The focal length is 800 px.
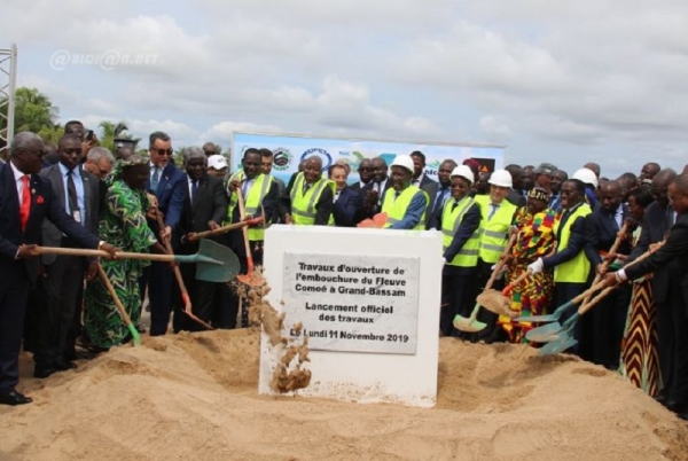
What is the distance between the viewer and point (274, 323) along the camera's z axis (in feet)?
19.2

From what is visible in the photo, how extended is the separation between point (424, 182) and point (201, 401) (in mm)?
6320

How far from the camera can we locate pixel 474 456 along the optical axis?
445cm

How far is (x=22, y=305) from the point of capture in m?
6.12

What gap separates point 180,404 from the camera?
4.88m

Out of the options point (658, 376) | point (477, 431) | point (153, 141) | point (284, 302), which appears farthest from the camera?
point (153, 141)

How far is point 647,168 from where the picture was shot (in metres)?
10.4

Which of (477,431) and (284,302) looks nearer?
(477,431)

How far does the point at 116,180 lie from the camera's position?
7.38m

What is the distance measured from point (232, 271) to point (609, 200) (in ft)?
12.5

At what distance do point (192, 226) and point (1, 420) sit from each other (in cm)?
347

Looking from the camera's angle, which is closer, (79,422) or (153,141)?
(79,422)

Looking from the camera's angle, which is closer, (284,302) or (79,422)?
(79,422)

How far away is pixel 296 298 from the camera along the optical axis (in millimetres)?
5918

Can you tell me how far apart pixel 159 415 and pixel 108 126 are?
1319 inches

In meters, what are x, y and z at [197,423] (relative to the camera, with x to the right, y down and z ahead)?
(-0.85, 1.12, 4.65)

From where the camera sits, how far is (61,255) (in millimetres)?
6703

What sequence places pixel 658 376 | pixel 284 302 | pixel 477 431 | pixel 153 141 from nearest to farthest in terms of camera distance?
1. pixel 477 431
2. pixel 284 302
3. pixel 658 376
4. pixel 153 141

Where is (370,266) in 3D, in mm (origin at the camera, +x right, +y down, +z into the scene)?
(197, 264, 5871)

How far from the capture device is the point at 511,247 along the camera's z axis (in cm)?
816

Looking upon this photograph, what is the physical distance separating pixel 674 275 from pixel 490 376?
1.73 m

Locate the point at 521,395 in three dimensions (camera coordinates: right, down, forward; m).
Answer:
(1.35, 1.25, 6.12)

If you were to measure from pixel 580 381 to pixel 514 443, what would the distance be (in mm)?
1590
